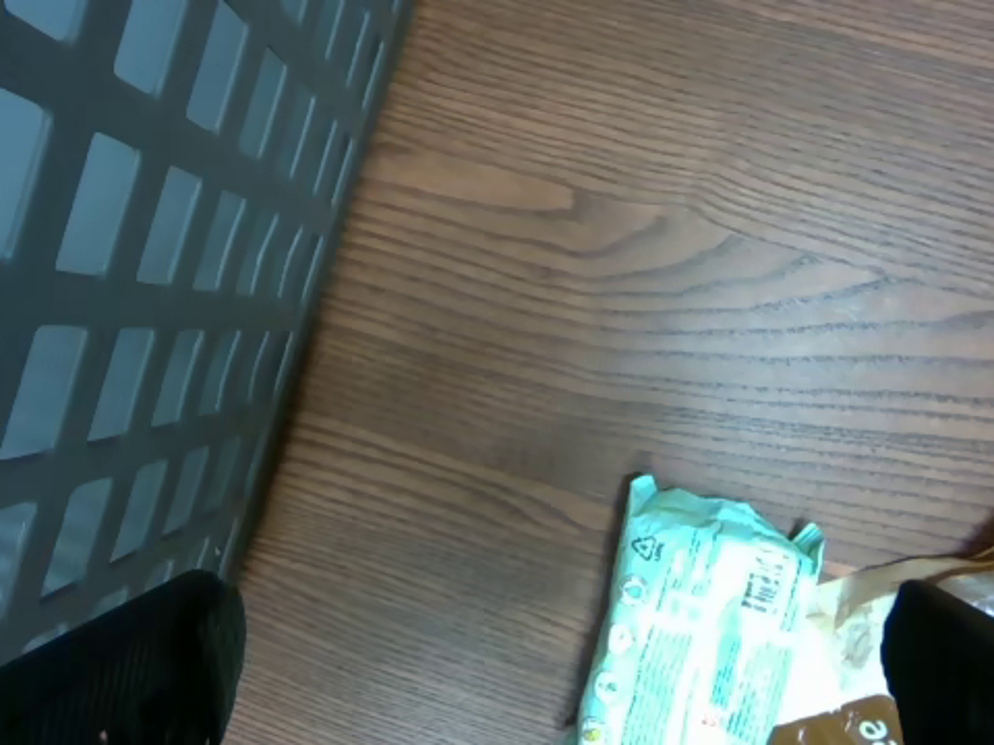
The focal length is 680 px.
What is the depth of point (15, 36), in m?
0.099
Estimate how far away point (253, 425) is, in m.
0.251
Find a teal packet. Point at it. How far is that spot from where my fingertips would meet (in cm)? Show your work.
Where the fingertips would meet: pixel (546, 611), depth ≈ 9.5 cm
Teal packet: pixel (713, 580), depth ≈ 25.7 cm
Ahead = object depth - fingertip depth = 25.7 - 9.5 = 16.2 cm
Right of the fingertips ≈ 6.2 cm
Down from the fingertips ≈ 4.5 cm
Distance = sqrt(ahead^2 + right^2 + down^2) = sqrt(16.2^2 + 6.2^2 + 4.5^2) = 17.9 cm
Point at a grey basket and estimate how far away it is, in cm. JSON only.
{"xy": [129, 135], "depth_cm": 13.0}
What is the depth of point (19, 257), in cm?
11.2
